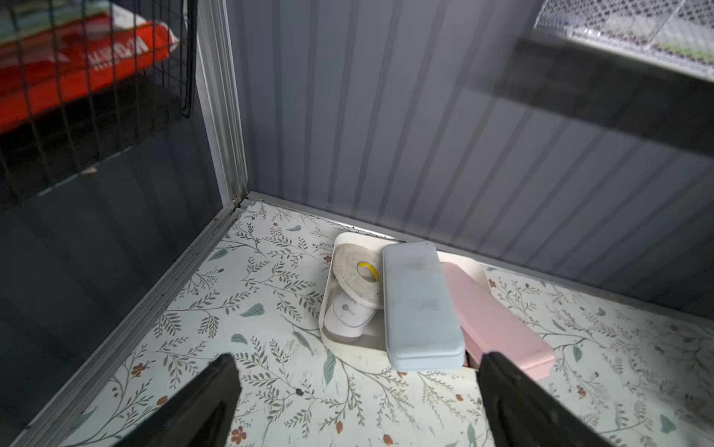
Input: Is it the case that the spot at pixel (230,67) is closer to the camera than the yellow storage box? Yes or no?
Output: I can't see the yellow storage box here.
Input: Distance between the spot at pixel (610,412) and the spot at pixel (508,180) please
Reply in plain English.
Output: They're about 33.8 cm apart.
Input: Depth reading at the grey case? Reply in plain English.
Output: I'd say 31.6 cm.
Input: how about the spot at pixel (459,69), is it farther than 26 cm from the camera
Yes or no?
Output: yes
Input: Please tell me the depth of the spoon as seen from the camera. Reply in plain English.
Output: No spoon in view, so I can't say.
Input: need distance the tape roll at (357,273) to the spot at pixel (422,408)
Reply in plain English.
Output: My estimate is 17.9 cm.
